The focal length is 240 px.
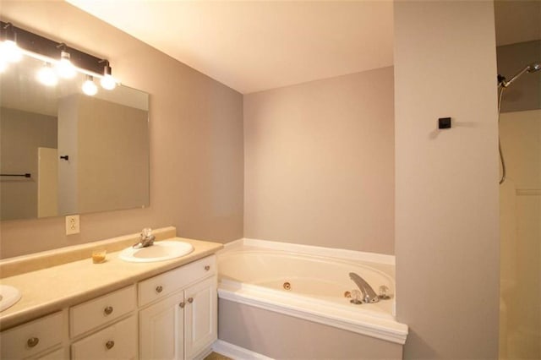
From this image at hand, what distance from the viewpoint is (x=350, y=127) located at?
2490mm

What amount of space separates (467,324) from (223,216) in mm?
2178

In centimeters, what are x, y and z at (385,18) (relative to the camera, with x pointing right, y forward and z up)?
(80, 164, 113)

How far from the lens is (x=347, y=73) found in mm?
2480

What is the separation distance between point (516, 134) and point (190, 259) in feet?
8.63

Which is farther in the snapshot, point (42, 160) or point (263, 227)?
point (263, 227)

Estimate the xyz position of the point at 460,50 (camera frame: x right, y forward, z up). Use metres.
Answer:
(1.01, 1.25, 0.69)

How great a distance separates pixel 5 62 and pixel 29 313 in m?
1.28

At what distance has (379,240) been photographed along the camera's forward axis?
92.8 inches

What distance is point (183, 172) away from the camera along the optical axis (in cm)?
221

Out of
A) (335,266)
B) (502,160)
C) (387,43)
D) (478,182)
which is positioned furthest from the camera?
(335,266)

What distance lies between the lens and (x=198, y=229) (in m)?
2.36

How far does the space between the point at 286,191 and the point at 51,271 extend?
2.10 m

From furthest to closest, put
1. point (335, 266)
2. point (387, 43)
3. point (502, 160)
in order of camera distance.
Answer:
point (335, 266), point (387, 43), point (502, 160)

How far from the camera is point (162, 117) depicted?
2039 millimetres

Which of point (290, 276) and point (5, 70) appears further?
point (290, 276)

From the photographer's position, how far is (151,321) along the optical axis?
1316 millimetres

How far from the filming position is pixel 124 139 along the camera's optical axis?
1775 mm

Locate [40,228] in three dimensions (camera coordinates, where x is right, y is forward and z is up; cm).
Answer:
(-131, 134, -28)

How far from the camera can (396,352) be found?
135 cm

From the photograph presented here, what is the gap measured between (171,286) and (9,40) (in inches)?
61.6

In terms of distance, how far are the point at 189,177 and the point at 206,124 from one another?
0.60 metres

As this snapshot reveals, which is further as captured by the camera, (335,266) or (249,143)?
(249,143)
